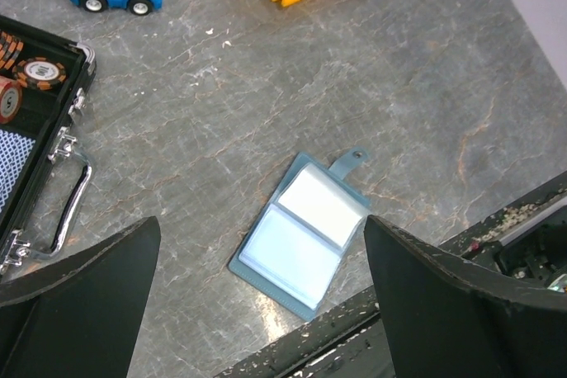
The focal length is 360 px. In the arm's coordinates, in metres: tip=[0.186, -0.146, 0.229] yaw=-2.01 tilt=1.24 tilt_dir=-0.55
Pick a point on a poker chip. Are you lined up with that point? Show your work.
Poker chip: at (38, 73)
Spot straight below the gripper: (196, 272)
Gap right in the image ≈ -0.159 m
Gap up in the image ≈ 0.171 m
Image right, in the arm's axes = (cos(yaw), sin(yaw)) = (cos(-2.01), sin(-2.01)) = (-0.425, -0.905)
Image up, in the arm's axes = (-sin(yaw), cos(yaw)) = (0.905, -0.425)
Move = gap right × image right + gap up × image up = -0.159 × (-0.425, -0.905) + 0.171 × (0.905, -0.425) = (0.222, 0.071) m
Target = tip + move = (0.186, -0.146) + (0.222, 0.071) = (0.408, -0.075) m
Length of the move = √(0.222² + 0.071²) = 0.233 m
Lined up (within 0.02 m)? 0.233 ≥ 0.02, so no
